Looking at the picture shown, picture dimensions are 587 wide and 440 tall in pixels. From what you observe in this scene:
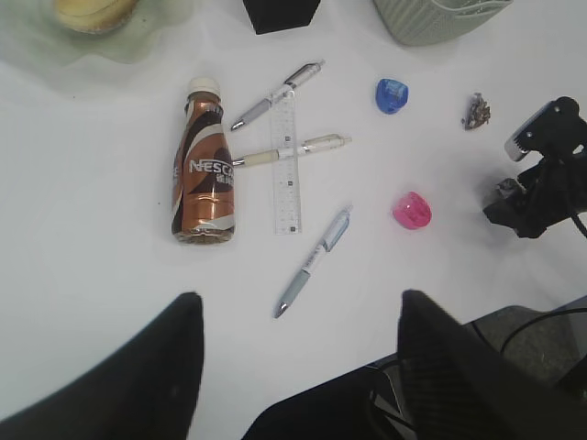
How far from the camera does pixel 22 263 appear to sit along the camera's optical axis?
39.8cm

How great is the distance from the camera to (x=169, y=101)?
476mm

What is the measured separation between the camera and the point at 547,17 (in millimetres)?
673

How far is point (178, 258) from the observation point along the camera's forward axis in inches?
17.19

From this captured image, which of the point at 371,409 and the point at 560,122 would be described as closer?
the point at 560,122

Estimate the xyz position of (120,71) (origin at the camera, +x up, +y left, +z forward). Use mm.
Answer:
(138, 180, 469)

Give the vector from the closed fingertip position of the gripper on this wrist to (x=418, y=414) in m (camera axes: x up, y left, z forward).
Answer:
(-0.017, -0.026, -0.015)

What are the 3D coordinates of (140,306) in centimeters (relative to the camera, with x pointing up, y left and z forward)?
(-9.3, 14.1, 41.6)

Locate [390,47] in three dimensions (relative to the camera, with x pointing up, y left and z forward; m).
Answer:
(0.202, -0.122, 0.578)

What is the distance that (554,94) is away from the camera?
63.7cm

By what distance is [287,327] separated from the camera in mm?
449

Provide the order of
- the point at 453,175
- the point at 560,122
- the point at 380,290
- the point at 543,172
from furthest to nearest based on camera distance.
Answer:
the point at 453,175 → the point at 380,290 → the point at 543,172 → the point at 560,122

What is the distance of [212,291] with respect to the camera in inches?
17.21

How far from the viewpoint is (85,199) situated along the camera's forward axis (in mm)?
427

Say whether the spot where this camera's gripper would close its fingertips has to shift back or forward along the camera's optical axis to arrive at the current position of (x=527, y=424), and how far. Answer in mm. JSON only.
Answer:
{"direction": "back", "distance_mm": 57}

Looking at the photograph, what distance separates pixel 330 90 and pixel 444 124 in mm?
154

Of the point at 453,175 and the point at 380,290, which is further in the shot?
the point at 453,175

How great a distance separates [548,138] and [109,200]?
41.0 centimetres

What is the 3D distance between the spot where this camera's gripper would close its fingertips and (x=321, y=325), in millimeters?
352

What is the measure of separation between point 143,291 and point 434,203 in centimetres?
33.8

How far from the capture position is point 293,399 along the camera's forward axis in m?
0.436

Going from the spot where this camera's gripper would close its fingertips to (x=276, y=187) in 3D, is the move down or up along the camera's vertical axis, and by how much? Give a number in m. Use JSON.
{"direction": "up", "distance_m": 0.051}

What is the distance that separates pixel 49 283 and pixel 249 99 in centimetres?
27.0

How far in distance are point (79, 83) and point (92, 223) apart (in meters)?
0.144

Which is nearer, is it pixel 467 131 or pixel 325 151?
pixel 325 151

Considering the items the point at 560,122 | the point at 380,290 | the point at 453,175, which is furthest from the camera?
the point at 453,175

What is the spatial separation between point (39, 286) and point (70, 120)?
0.524 ft
